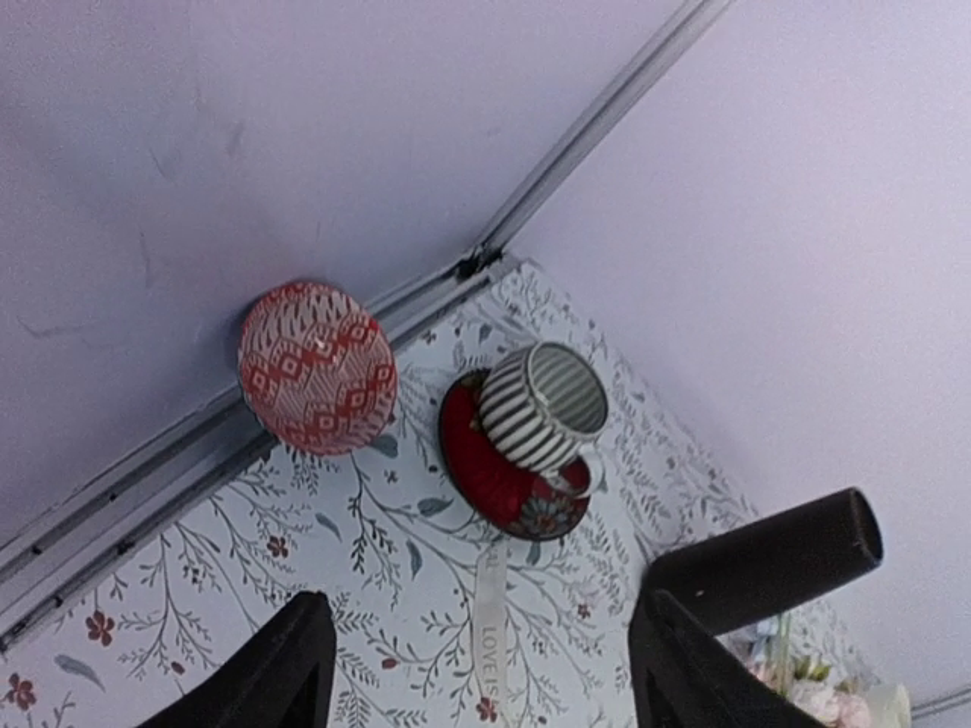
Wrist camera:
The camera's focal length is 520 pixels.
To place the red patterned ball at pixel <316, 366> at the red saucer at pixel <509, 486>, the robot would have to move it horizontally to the right in the image.
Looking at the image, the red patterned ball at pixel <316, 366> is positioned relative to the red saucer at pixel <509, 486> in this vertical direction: up.
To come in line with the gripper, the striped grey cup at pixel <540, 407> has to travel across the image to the left.
